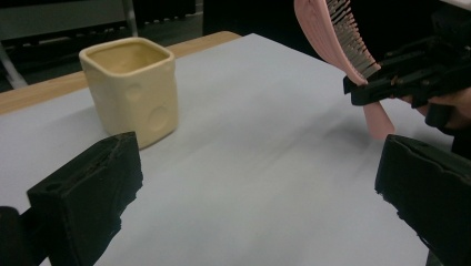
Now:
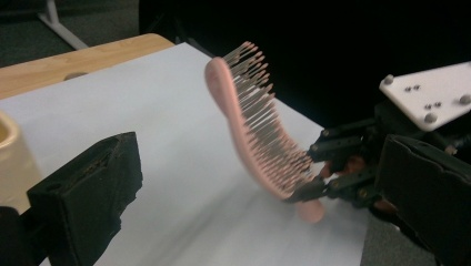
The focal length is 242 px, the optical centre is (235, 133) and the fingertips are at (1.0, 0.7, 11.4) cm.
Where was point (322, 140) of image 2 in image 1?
[387, 58]
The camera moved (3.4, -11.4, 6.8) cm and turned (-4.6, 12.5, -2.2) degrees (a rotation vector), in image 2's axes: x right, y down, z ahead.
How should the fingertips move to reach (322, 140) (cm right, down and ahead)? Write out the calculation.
In image 1: (387, 58)
Lens distortion: small
Corrected for the turn = (387, 58) rotated by (4.6, -12.5, 2.2) degrees = (327, 50)
Shift in y = 50 − 140 = -90 px
Pixels from centre = 50 − 133 = -83 px
Depth = (focal length × move down − pixels from centre × move ahead) / shift = (242 × (-11.4) − (-83) × 6.8) / (-90) = (-2758.8 − (-564.4)) / (-90) = -2194.4 / (-90) = 24.4 cm
Right of the camera = (x − centre x) × depth / focal length = (322 − 235) × 24.4 / 242 = 8.8 cm
Down from the camera = (y − centre y) × depth / focal length = (140 − 133) × 24.4 / 242 = 0.7 cm
From the fingertips = (right, down, depth) − fingertips = (8.8, 0.7, 24.4) − (1.0, 0.7, 11.4) = (7.8, 0.0, 13.0) cm
Would closing now pinch that exact spot? no
